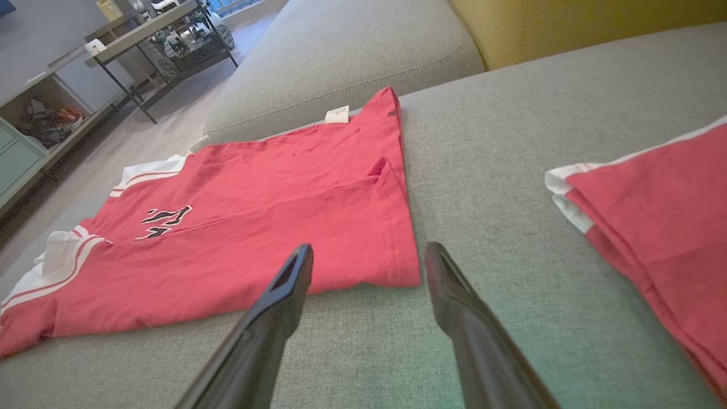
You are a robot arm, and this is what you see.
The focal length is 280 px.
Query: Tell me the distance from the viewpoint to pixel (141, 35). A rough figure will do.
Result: Pixel (141, 35) sits about 153 cm away.
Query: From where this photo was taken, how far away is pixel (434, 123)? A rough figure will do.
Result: Approximately 25 cm.
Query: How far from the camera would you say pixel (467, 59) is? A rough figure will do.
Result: I'd say 44 cm.
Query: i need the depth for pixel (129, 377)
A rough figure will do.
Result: I'd estimate 18 cm.
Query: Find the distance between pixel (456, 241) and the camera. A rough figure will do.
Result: Somewhere near 17 cm.
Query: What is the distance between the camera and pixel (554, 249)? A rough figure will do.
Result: I'd estimate 15 cm.
